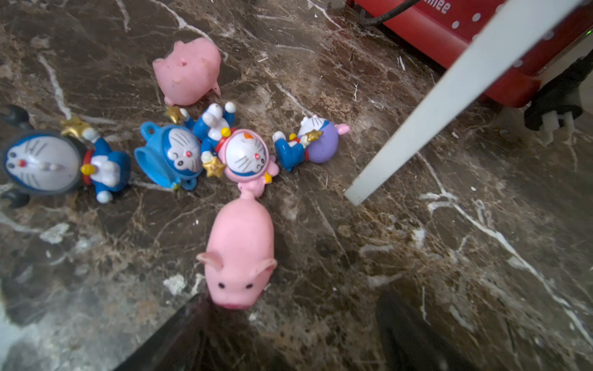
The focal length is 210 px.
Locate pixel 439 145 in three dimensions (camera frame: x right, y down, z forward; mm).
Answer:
(131, -32, 189)

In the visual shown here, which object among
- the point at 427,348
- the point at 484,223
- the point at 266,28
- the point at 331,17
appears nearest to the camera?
the point at 427,348

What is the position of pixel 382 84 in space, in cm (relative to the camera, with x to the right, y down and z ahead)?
(9.1, -9.8, 21.8)

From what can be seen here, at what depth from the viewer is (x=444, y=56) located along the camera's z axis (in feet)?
0.754

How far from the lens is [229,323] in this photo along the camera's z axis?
98mm

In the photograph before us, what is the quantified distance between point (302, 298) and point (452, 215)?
0.128 metres

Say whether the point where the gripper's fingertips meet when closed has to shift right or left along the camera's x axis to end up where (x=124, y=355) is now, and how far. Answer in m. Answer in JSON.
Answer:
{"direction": "left", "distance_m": 0.072}

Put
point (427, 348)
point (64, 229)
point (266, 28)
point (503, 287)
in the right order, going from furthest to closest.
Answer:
1. point (266, 28)
2. point (503, 287)
3. point (64, 229)
4. point (427, 348)

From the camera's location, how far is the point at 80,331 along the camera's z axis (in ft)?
0.286

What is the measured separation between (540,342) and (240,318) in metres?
0.176

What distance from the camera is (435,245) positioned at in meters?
0.140

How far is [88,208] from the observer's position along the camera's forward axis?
0.109m

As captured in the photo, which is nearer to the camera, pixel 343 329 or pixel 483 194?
pixel 343 329

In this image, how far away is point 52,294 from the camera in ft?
0.297

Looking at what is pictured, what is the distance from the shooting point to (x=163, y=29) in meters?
0.189

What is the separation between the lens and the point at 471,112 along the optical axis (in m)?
0.227

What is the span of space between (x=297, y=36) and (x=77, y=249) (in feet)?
0.806

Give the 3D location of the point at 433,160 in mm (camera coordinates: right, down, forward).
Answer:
(119, -18, 179)

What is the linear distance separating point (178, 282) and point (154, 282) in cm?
1.1

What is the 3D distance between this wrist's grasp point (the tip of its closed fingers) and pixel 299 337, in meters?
0.020

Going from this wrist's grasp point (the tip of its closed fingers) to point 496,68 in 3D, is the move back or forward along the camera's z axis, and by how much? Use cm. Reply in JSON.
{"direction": "back", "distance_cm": 3.6}

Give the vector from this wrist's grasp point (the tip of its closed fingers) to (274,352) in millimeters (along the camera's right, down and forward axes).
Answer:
(-11, 23, 1)

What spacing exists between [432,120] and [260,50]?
182mm

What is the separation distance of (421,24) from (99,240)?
13.08 inches

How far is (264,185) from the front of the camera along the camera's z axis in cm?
13.5

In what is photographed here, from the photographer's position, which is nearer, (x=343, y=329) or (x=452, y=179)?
(x=343, y=329)

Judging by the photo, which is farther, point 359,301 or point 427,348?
point 359,301
